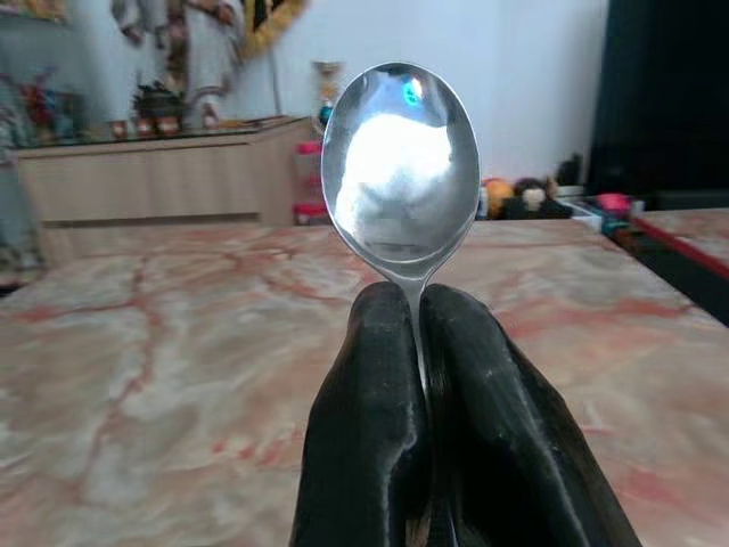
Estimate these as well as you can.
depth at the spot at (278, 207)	111.8 centimetres.
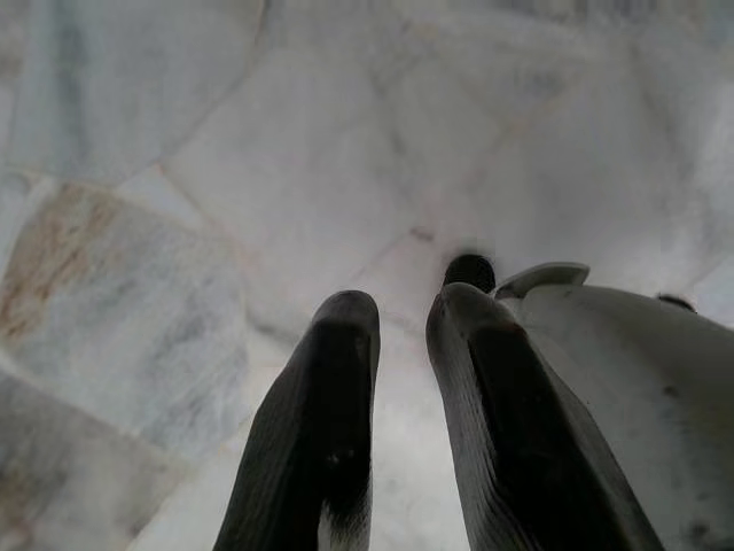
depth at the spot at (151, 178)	68.5 centimetres.
